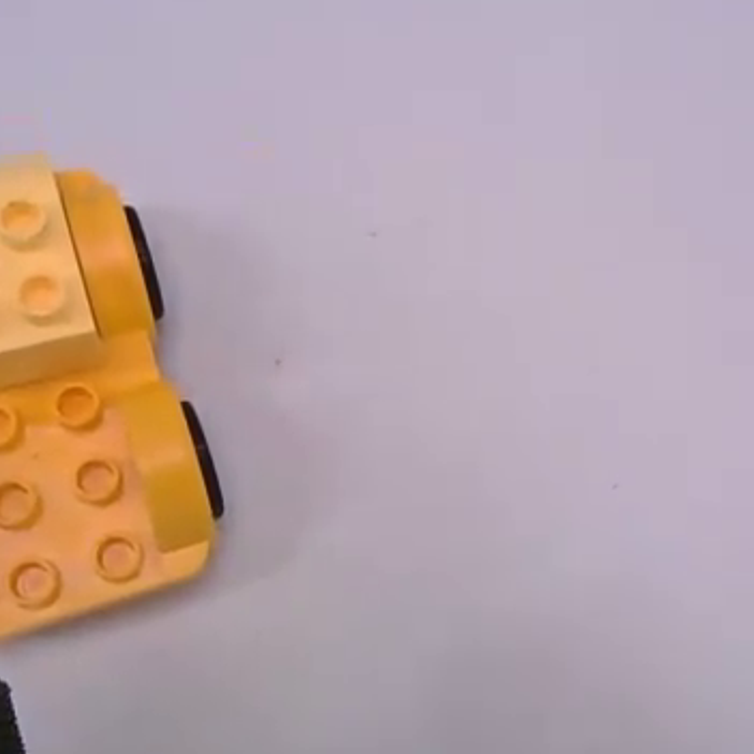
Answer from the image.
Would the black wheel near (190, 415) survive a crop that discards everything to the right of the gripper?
yes
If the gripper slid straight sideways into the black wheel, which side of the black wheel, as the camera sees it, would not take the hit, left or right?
left
